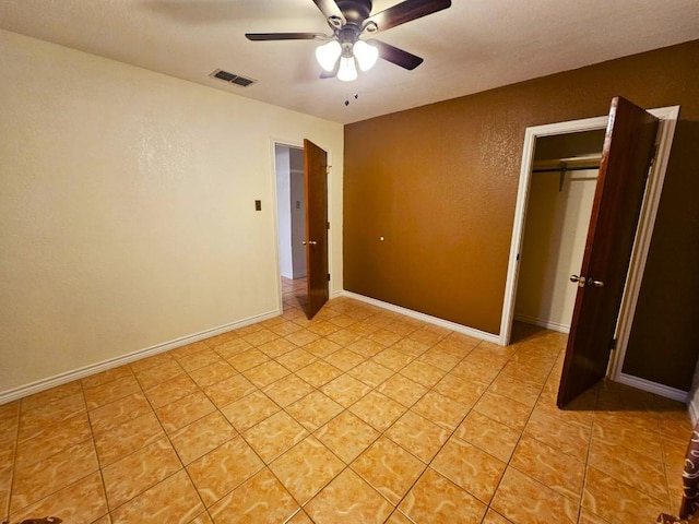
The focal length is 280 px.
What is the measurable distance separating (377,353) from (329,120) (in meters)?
3.00

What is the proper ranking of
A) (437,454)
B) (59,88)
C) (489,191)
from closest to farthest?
(437,454)
(59,88)
(489,191)

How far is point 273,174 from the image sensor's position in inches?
128

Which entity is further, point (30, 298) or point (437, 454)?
point (30, 298)

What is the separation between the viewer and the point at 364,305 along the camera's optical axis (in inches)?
159

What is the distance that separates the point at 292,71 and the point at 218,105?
92cm

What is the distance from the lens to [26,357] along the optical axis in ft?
6.78

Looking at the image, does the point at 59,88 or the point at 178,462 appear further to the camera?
the point at 59,88

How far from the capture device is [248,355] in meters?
2.68

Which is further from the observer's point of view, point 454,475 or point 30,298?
point 30,298

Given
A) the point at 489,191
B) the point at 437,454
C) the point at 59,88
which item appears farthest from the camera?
the point at 489,191

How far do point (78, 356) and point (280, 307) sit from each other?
186 centimetres

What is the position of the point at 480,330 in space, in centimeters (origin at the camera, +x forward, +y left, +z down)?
(304, -140, 73)

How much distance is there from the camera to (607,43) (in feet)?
6.12

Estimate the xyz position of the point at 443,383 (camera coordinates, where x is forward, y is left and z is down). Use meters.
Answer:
(2.28, -0.76, 0.98)

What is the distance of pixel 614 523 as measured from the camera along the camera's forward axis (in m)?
1.28

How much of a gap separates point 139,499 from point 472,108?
12.2 feet

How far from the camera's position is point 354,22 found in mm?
1442

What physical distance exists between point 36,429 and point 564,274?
15.4 ft

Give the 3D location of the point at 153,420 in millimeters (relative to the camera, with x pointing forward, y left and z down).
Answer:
(1861, 1287, 1043)

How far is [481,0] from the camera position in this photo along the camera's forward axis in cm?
149

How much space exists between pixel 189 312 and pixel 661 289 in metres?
4.00

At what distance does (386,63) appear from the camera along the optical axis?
85.0 inches
